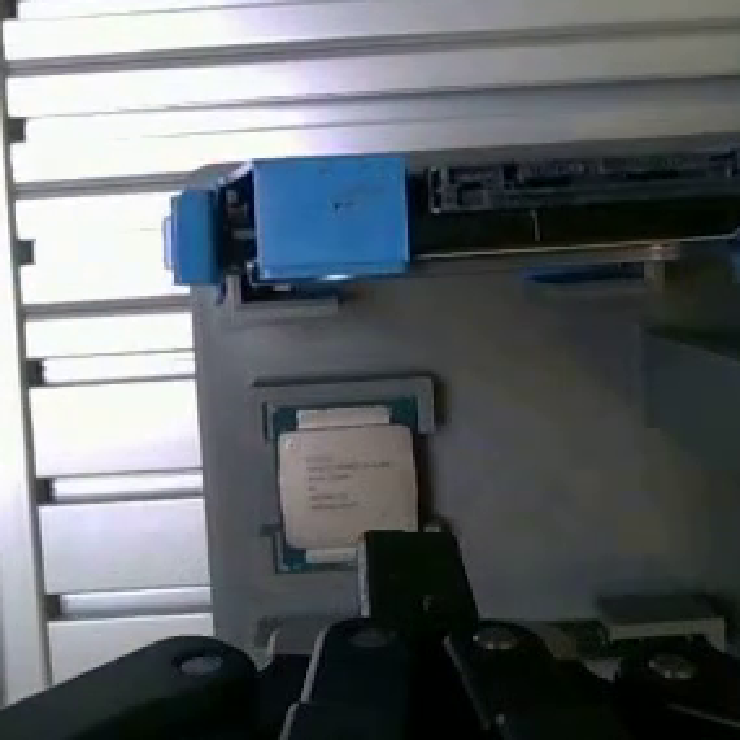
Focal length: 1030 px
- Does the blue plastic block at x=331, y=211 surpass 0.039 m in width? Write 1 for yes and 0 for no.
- 0
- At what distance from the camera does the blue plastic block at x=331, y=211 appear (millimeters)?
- It's 171 mm away.
